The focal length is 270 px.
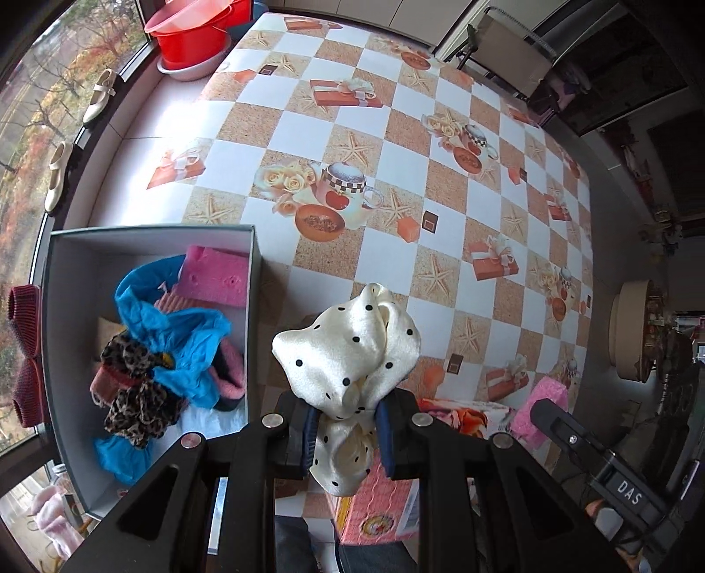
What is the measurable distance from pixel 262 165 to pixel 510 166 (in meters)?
0.39

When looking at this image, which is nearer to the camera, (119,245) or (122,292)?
(122,292)

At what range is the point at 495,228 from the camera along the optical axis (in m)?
0.34

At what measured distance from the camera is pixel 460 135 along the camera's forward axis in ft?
1.08

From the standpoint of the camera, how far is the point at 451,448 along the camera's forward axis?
6.4 centimetres

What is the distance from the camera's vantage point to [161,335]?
0.18 m

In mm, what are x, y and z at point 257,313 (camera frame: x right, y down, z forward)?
(-86, 12, 255)

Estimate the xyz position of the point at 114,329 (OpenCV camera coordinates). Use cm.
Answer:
(-21.9, 2.7, 18.6)

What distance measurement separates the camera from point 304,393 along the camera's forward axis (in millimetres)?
85

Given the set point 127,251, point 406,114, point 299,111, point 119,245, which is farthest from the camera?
point 406,114

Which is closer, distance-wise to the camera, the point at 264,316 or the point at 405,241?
the point at 264,316

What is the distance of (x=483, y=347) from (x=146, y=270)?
1.245 feet

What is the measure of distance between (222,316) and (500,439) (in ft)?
0.62

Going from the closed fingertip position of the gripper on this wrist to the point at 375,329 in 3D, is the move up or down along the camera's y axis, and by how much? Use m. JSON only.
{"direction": "up", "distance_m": 0.025}

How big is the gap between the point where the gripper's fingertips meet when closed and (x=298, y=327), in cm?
14.9

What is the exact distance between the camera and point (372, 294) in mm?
102

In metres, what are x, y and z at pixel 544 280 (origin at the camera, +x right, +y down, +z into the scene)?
(0.330, -0.035, 0.361)

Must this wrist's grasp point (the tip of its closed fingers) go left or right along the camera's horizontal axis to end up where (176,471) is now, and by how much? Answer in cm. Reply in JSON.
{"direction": "left", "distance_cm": 4.7}

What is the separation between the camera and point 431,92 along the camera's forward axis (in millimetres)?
319

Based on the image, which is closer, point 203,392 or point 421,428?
point 421,428

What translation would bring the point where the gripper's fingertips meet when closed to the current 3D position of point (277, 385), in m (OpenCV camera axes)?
(-0.070, 0.053, 0.134)

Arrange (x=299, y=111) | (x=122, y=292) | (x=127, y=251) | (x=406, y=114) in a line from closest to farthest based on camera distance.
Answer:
(x=122, y=292) < (x=127, y=251) < (x=299, y=111) < (x=406, y=114)

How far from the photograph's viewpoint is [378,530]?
0.13 meters

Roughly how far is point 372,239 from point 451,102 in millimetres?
293

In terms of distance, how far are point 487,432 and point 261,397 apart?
0.25 m

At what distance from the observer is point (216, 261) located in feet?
0.73

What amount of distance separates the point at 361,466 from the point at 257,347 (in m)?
0.19
